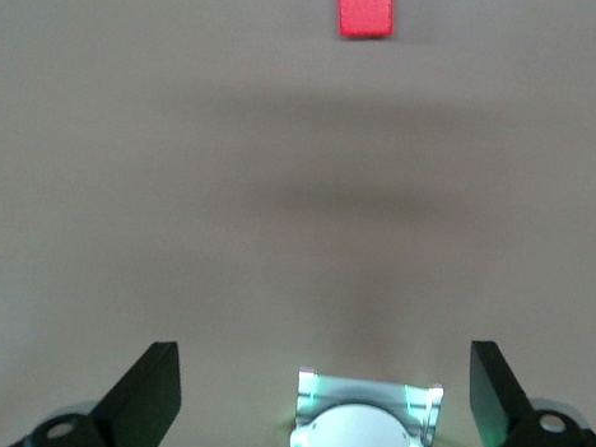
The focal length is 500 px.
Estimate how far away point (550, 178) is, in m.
0.554
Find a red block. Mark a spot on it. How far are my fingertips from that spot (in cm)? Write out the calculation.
Where the fingertips would meet: at (325, 352), depth ~ 16.4 cm
Red block: at (366, 7), depth ~ 45.4 cm
Ahead = object depth - fingertip depth = 45.4 - 16.4 = 29.0 cm
Right of the fingertips ~ 1.9 cm
Down from the fingertips ~ -20.9 cm
Total distance = sqrt(ahead**2 + right**2 + down**2) = sqrt(29.0**2 + 1.9**2 + (-20.9)**2) = 35.8 cm
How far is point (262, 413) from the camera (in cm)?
69.3
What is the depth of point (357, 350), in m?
0.648
